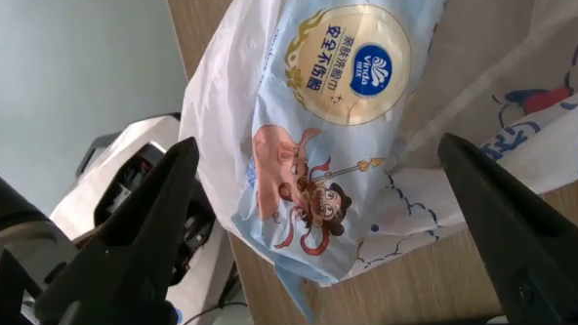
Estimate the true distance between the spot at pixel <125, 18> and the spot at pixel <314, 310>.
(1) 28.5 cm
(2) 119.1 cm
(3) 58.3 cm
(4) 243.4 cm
(2) 119.1 cm
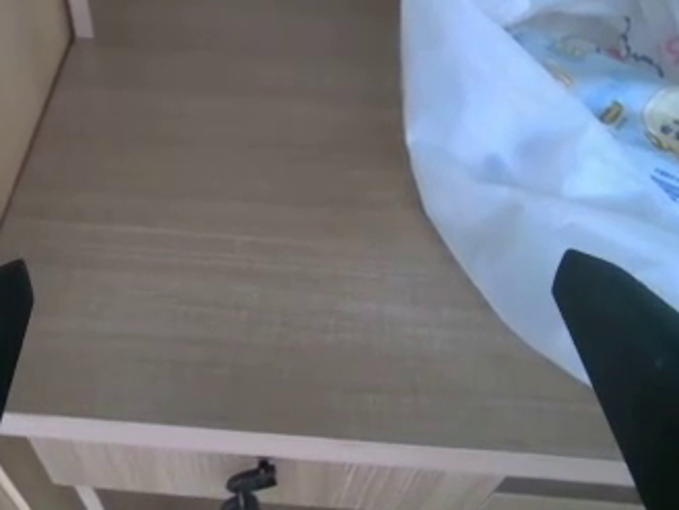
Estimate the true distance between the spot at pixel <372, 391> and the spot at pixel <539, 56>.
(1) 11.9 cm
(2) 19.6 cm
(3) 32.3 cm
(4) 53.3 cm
(2) 19.6 cm
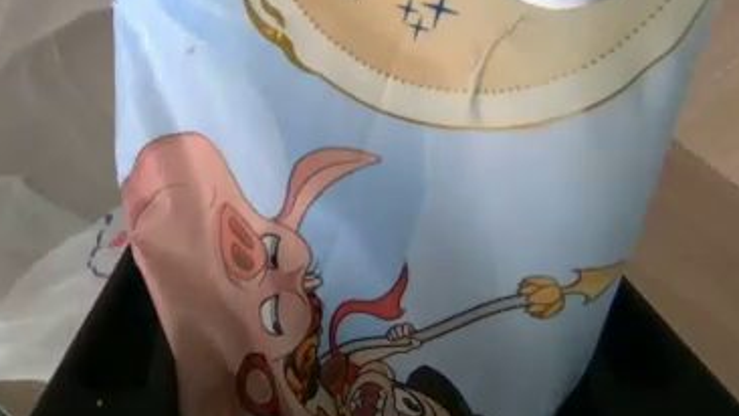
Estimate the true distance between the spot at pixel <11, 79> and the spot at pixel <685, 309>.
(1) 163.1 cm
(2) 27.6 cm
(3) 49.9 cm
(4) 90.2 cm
(3) 49.9 cm
